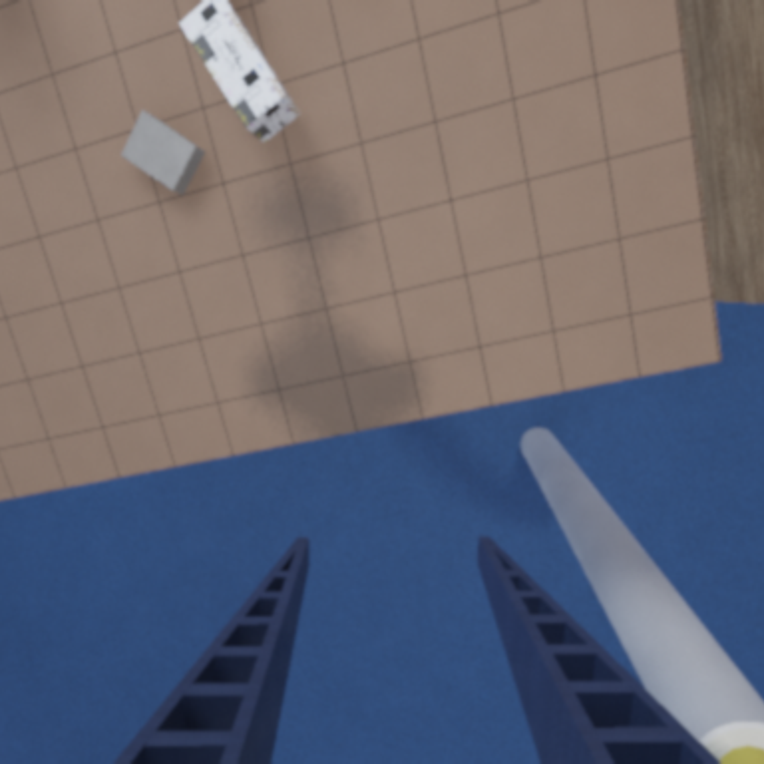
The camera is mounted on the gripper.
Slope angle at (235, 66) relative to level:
0 degrees
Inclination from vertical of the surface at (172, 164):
89 degrees
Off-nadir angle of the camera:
13 degrees
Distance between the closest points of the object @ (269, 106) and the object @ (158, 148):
44 millimeters
